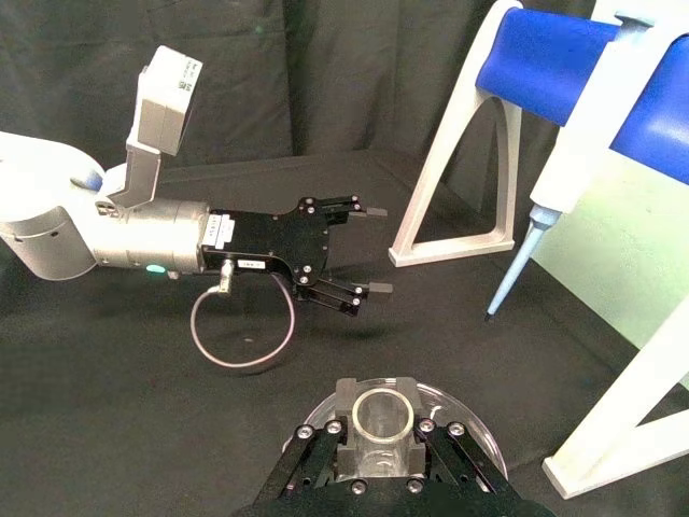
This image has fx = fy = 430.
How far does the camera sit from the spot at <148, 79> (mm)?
About 213 millimeters.
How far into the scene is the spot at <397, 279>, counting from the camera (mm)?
About 487 millimeters.
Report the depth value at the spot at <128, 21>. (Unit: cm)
Around 57.7 centimeters.
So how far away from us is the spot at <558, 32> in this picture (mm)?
Roughly 321 millimeters from the viewpoint.
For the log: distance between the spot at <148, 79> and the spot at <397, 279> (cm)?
Close to 33.8 centimeters.
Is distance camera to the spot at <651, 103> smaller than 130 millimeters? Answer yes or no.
No.
